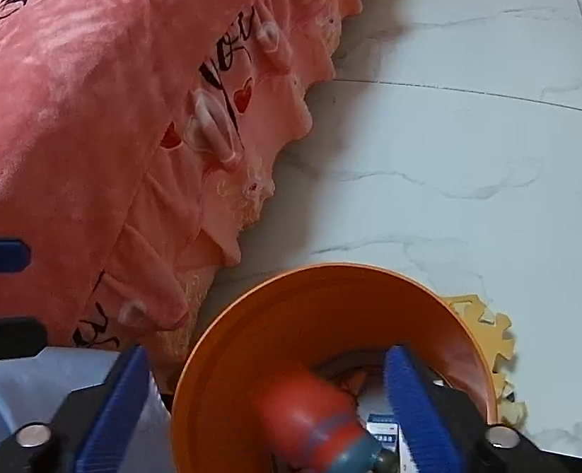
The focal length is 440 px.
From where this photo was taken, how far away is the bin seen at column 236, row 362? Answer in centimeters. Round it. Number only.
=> 35
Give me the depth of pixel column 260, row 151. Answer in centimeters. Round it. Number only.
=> 69
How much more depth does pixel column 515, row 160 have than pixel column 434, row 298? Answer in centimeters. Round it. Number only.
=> 46
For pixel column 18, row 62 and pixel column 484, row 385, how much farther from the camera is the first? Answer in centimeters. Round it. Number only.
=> 11
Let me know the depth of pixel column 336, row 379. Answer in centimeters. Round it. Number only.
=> 51
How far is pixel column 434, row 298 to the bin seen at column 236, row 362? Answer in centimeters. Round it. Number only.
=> 17
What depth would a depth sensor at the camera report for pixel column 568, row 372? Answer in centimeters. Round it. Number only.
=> 52
